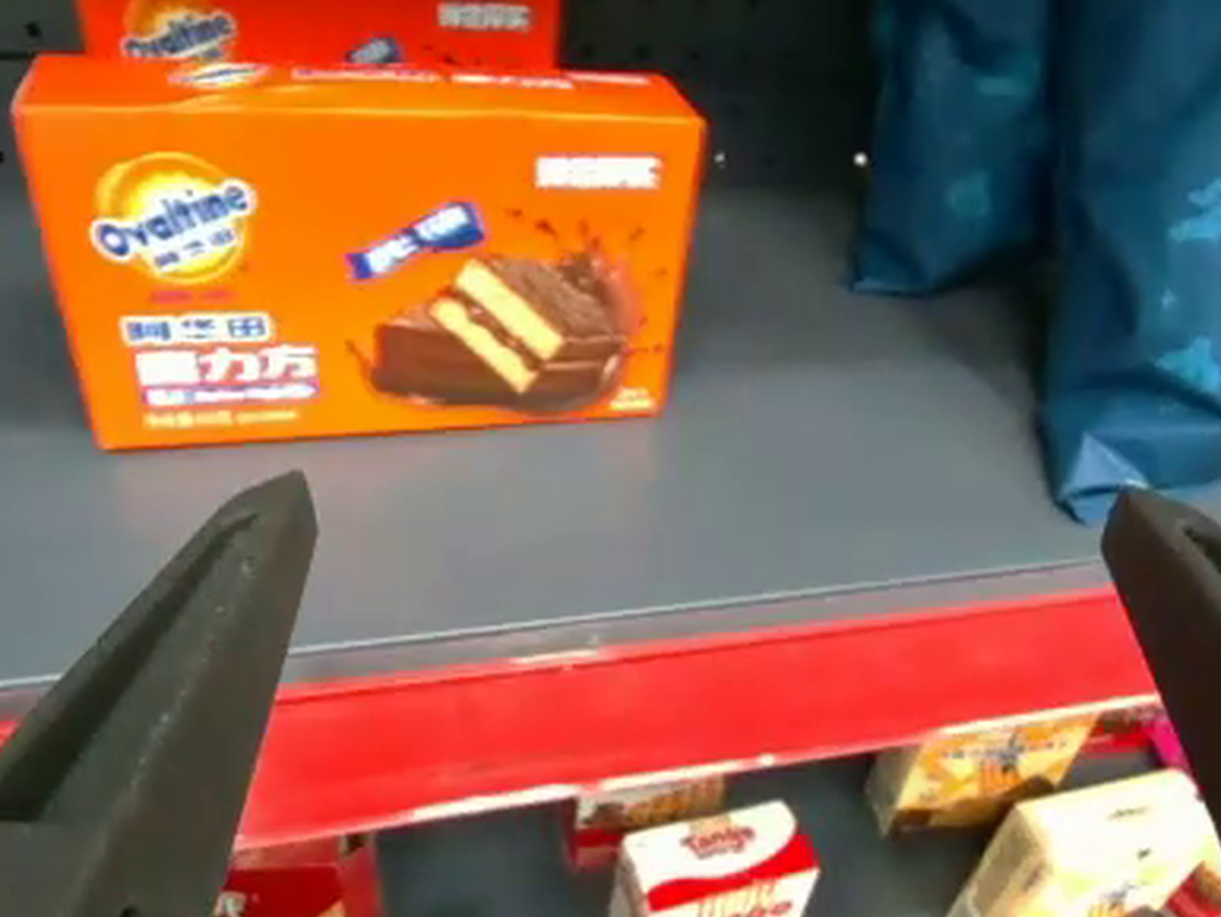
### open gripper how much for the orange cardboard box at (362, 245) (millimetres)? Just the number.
105

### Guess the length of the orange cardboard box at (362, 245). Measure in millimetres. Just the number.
177

